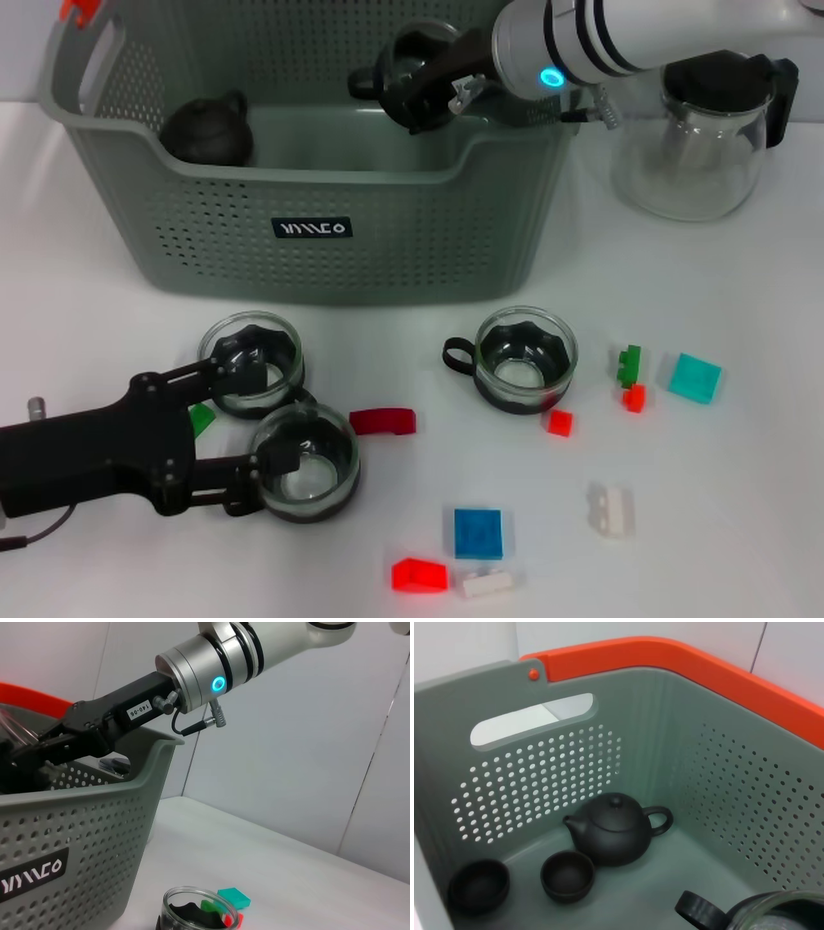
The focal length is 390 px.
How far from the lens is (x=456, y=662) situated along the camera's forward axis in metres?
0.603

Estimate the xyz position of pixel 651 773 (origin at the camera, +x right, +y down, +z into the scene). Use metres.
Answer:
(0.031, -0.004, 0.419)

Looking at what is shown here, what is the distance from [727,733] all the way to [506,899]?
24.4 cm

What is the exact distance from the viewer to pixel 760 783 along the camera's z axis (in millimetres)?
320

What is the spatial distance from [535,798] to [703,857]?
18.2 centimetres

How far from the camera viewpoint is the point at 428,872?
0.191m

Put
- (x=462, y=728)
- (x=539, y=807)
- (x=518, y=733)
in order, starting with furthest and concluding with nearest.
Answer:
1. (x=539, y=807)
2. (x=518, y=733)
3. (x=462, y=728)

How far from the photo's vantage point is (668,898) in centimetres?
36.5

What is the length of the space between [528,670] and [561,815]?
163mm

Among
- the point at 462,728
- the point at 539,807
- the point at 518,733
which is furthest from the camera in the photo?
the point at 539,807

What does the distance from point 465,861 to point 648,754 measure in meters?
0.202

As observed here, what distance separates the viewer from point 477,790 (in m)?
0.322

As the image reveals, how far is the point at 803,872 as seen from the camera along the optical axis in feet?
1.061

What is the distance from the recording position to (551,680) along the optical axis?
1.020 feet

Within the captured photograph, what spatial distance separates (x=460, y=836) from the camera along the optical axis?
1.099ft

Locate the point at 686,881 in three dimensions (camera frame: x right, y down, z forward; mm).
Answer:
(62, 101, 381)

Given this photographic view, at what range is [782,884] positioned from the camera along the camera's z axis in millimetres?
348

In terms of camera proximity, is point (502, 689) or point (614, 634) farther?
point (614, 634)

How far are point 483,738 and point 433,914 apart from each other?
393mm

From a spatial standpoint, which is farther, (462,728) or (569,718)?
(569,718)

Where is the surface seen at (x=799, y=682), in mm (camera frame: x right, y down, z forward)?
(128, -68, 283)

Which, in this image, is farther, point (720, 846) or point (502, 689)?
point (720, 846)
